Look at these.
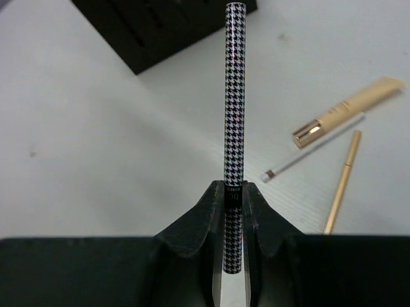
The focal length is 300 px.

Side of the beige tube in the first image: right.
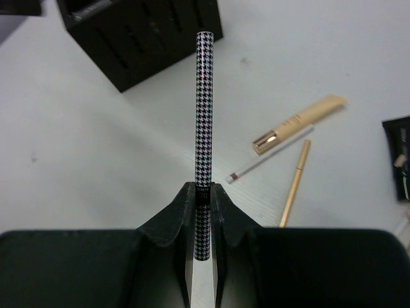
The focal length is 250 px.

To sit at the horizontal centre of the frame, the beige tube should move left.
